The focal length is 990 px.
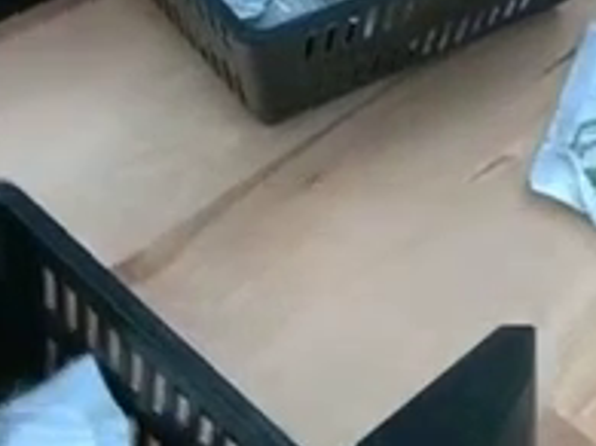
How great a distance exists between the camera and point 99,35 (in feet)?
1.098

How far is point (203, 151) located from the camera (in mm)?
308

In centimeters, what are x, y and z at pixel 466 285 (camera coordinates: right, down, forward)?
(4.8, 1.8, 27.9)

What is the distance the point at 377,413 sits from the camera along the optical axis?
0.256 metres

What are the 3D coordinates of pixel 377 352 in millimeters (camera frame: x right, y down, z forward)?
(22, 34, 266)

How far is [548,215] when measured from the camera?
0.295 meters

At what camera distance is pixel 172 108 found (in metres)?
0.317

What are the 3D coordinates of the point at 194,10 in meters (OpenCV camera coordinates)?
(-0.027, -0.061, 0.298)

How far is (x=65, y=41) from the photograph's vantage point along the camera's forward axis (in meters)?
0.333

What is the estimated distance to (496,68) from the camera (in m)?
0.333

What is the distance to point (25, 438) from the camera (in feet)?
0.742

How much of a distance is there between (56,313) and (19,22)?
5.34 inches

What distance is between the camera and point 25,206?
0.738 feet

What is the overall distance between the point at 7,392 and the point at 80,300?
47mm

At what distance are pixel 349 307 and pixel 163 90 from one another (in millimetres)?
95
